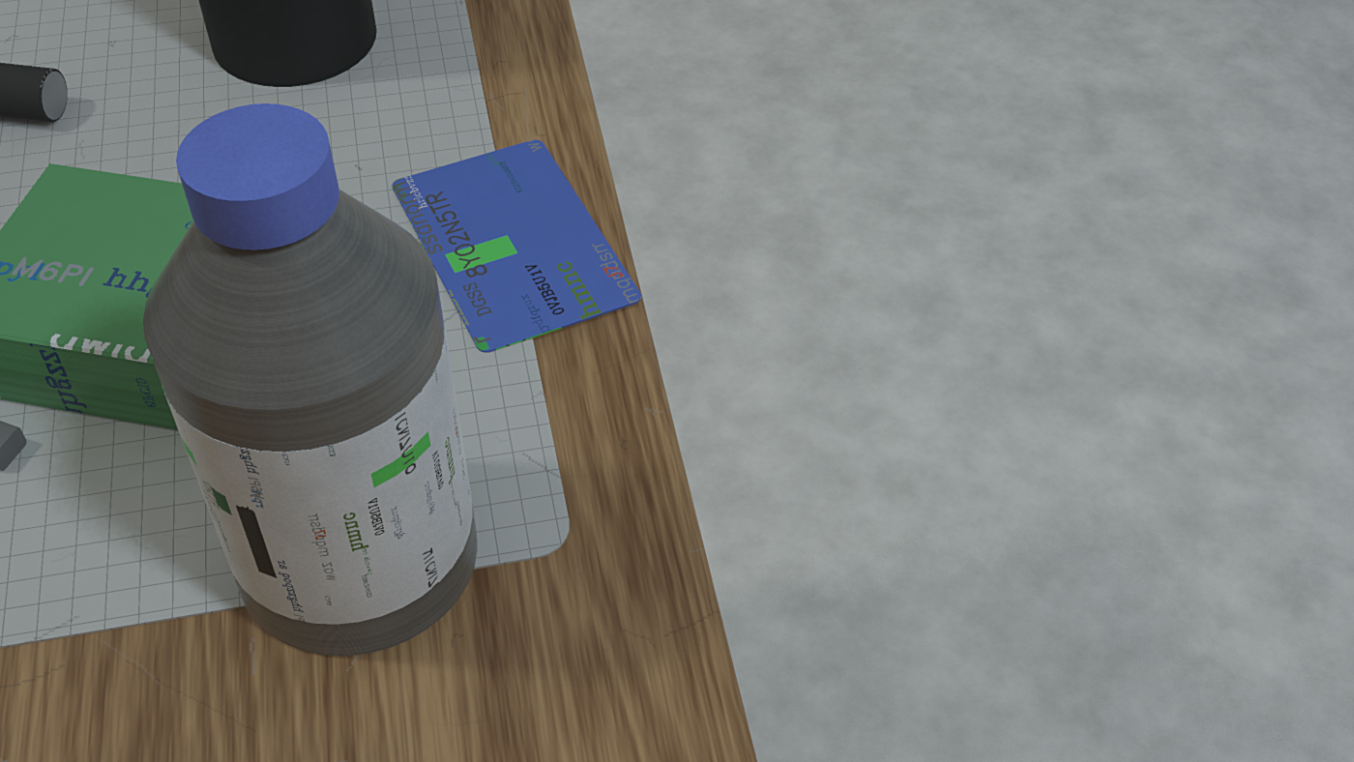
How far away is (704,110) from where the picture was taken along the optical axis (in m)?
1.648

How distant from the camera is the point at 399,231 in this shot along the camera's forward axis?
1.111 feet

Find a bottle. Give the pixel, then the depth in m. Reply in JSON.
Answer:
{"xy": [312, 390], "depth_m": 0.313}

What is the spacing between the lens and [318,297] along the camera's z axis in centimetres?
31.0

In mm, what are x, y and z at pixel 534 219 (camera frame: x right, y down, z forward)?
(-46, -52, 492)

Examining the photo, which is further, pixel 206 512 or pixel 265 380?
pixel 206 512

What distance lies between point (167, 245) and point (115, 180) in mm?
36

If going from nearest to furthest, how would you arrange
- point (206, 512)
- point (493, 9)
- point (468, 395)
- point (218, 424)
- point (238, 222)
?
point (238, 222)
point (218, 424)
point (206, 512)
point (468, 395)
point (493, 9)

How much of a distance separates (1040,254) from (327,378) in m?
1.271

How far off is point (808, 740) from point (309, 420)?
889mm

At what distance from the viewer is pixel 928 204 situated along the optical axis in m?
1.550

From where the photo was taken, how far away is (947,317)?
144.3 cm

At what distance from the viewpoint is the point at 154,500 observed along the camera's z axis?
0.417m

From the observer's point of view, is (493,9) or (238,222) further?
(493,9)

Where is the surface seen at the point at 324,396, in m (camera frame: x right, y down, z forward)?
(-0.073, 0.003, 0.314)

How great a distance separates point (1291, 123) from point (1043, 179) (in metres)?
0.300

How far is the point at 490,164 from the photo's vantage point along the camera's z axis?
0.510 metres

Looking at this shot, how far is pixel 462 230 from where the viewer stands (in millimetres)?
489
